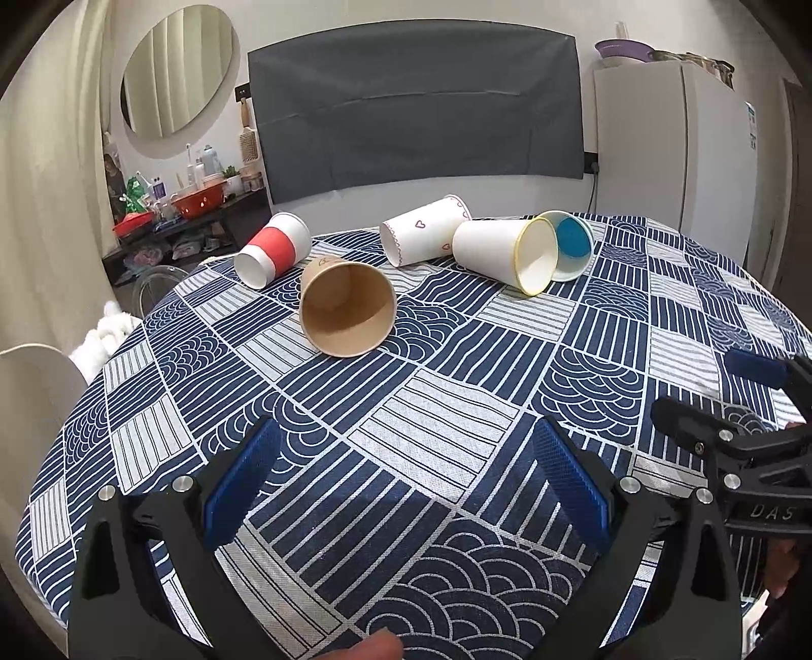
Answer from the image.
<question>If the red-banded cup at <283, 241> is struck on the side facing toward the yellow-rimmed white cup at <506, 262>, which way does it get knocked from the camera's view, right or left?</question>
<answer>left</answer>
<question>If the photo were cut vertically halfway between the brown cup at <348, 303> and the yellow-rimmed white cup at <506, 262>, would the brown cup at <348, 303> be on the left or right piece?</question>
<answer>left</answer>
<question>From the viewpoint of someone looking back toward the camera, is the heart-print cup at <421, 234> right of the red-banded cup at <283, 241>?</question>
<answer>no</answer>
